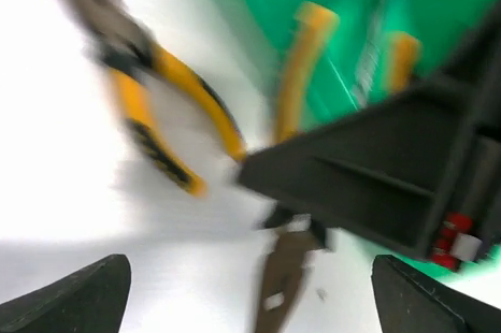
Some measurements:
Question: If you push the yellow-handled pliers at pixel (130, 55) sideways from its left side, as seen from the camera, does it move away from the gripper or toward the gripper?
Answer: toward the gripper

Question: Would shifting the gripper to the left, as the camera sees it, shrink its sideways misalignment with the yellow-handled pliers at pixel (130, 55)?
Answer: yes

